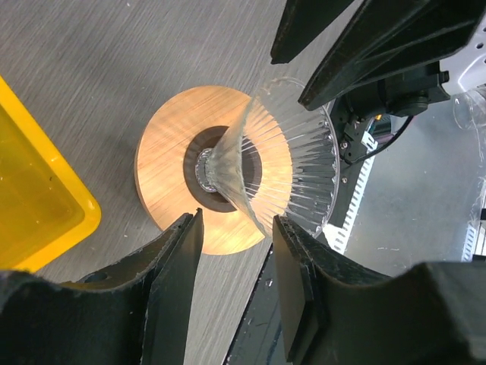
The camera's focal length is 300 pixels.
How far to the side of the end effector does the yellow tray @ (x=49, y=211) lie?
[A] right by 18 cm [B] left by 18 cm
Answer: [B] left by 18 cm
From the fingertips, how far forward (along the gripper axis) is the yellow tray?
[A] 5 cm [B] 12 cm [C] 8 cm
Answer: [C] 8 cm
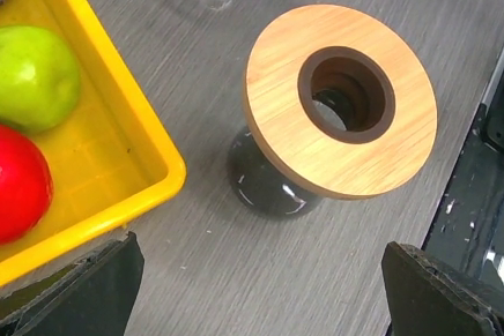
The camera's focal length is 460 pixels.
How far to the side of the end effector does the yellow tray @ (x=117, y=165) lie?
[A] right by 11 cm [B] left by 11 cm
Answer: [B] left by 11 cm
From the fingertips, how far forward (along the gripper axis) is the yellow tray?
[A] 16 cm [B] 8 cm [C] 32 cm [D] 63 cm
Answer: [A] 16 cm
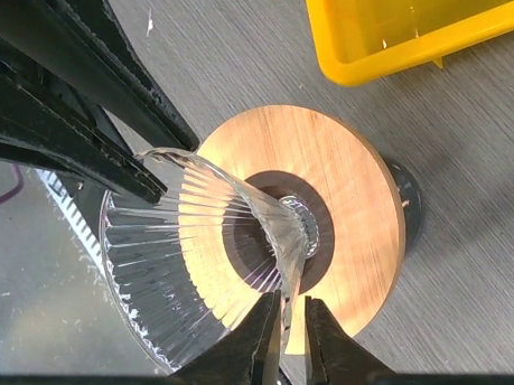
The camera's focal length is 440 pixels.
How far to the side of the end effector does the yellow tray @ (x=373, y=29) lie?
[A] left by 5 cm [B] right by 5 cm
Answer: [B] right by 5 cm
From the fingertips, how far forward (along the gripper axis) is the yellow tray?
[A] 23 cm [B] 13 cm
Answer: [A] 23 cm
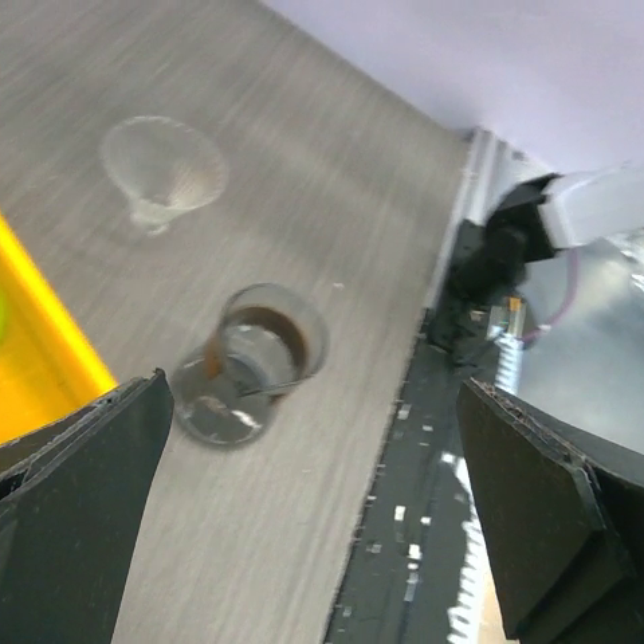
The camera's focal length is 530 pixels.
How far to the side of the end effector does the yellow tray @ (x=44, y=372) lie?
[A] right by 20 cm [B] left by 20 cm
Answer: [B] left by 20 cm
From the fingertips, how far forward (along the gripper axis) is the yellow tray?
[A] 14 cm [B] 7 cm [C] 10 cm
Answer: [A] 14 cm
